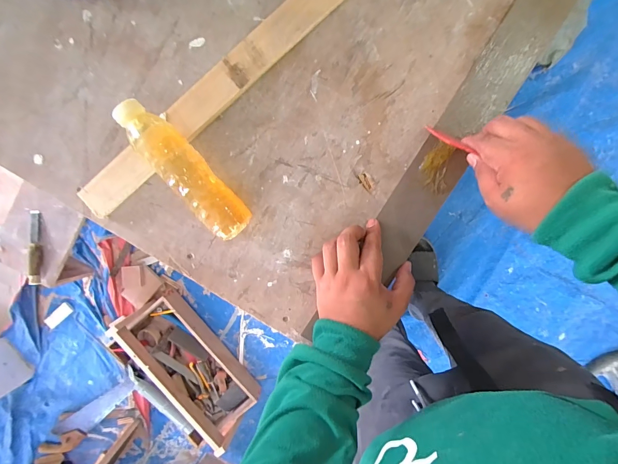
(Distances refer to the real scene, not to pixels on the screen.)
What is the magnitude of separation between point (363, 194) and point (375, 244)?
71 mm

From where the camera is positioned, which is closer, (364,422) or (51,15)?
(51,15)

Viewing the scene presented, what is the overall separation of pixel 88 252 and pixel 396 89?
3.878ft

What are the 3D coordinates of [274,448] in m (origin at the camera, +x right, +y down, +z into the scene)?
(-0.031, 0.195, 0.308)

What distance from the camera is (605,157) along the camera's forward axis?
1164 mm

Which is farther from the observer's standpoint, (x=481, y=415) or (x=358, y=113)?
(x=358, y=113)

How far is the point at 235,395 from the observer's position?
1186 millimetres

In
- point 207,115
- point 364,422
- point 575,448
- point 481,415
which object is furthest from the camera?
point 364,422

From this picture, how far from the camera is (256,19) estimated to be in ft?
1.33

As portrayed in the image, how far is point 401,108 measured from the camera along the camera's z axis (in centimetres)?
40.9

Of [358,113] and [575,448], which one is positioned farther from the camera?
[358,113]

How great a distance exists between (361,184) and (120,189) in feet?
0.97

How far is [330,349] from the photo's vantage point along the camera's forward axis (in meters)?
0.36

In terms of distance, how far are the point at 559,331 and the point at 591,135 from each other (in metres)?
0.68

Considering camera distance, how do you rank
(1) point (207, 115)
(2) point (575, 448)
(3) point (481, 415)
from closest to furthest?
(2) point (575, 448) < (3) point (481, 415) < (1) point (207, 115)

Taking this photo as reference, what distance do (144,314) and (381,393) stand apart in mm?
905

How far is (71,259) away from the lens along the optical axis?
1.11 metres

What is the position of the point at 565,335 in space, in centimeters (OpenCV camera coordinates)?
(88.3, 35.7, 117.3)

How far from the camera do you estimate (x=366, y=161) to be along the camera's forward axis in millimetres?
416

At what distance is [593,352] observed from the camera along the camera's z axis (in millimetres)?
1166

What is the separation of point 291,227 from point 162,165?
16.1cm

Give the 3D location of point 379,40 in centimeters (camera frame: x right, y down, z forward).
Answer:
(8.3, -22.7, 40.4)

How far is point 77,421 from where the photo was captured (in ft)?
3.91
